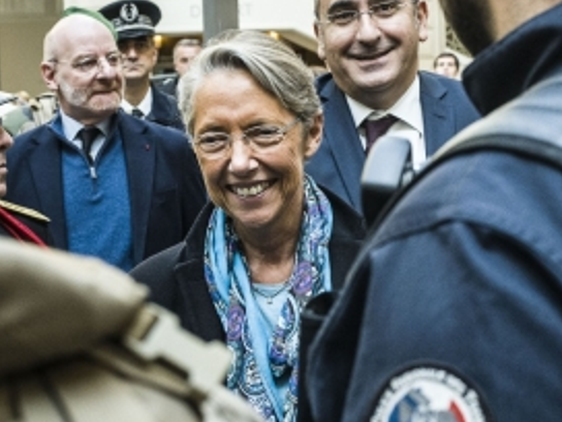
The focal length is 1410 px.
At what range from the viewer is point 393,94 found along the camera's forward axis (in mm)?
4570

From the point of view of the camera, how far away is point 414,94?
15.2ft

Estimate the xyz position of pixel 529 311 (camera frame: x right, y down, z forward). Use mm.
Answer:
(249, 100, 1398)

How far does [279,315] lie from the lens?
3.27 metres

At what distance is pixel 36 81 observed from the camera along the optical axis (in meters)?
21.4

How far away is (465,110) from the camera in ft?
15.3

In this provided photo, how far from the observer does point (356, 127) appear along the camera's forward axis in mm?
4566

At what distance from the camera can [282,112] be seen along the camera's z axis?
135 inches

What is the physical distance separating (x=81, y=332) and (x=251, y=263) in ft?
7.96

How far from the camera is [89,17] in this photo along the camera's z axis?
660cm

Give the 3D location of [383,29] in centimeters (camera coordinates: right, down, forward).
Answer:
(33, -59, 459)

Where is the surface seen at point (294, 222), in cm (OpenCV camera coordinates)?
(3, 3, 340)

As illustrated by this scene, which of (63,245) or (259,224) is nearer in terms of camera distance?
(259,224)

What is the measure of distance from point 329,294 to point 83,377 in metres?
0.79

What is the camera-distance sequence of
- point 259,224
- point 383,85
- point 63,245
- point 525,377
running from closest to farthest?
point 525,377 → point 259,224 → point 383,85 → point 63,245

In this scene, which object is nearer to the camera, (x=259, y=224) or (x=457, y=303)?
(x=457, y=303)

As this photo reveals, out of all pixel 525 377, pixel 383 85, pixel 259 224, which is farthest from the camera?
pixel 383 85

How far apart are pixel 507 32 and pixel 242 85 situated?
1698 mm

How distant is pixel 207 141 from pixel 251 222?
0.77ft

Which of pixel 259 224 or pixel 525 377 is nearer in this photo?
pixel 525 377

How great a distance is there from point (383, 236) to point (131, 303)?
1.82 ft

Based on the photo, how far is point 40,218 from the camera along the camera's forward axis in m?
4.59

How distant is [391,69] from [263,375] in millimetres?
1679
